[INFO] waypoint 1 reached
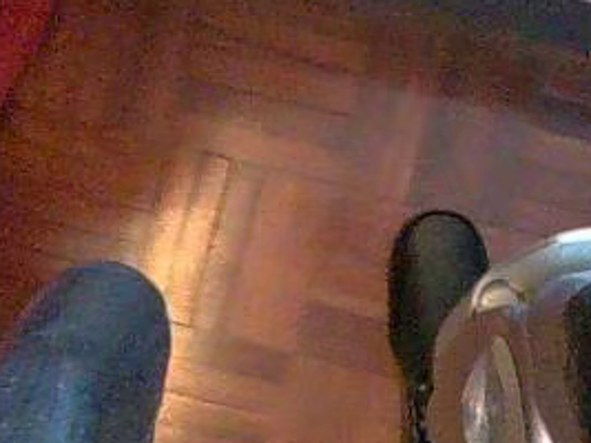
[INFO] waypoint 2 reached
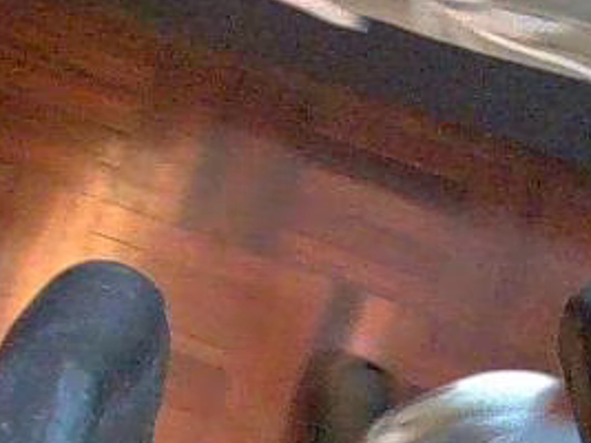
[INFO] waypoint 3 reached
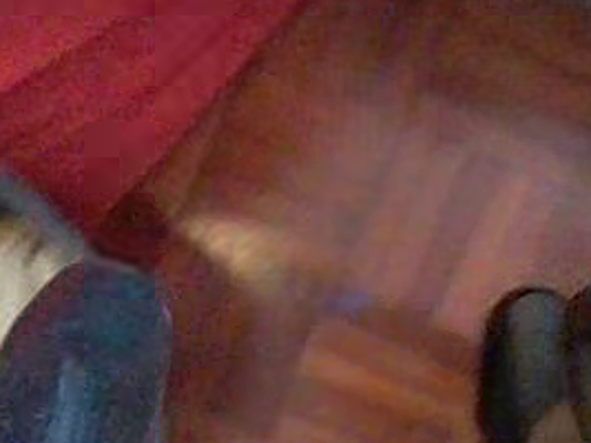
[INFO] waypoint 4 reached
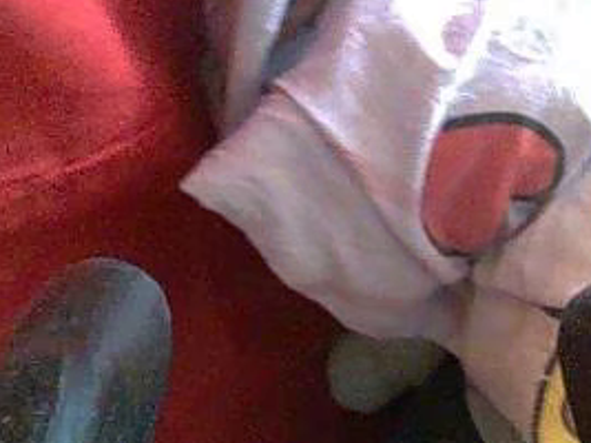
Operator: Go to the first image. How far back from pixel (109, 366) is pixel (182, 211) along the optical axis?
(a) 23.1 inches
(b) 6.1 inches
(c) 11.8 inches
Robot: (a) 23.1 inches
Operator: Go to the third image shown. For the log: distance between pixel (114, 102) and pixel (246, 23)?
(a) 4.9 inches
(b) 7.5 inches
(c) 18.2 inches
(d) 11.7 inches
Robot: (a) 4.9 inches
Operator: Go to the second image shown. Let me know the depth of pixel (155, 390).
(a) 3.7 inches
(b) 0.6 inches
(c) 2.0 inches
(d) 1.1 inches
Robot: (a) 3.7 inches
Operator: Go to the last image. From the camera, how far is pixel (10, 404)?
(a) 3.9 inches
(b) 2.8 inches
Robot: (b) 2.8 inches
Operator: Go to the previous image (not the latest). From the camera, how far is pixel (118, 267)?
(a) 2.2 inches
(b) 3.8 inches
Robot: (b) 3.8 inches
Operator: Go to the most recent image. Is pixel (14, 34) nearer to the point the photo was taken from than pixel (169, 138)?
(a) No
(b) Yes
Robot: (b) Yes
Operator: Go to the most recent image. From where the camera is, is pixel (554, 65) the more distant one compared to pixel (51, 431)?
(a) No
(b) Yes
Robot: (b) Yes
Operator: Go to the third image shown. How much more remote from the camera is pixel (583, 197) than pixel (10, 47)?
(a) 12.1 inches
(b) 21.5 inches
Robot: (a) 12.1 inches
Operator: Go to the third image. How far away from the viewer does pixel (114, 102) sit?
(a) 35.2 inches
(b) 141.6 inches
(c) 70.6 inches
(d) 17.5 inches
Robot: (d) 17.5 inches
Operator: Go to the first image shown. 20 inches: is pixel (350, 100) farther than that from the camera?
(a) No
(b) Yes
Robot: (b) Yes
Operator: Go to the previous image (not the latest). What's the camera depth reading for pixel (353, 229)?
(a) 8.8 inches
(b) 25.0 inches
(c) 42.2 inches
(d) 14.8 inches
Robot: (b) 25.0 inches
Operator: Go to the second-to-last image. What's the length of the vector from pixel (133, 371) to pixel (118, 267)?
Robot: 0.8 inches
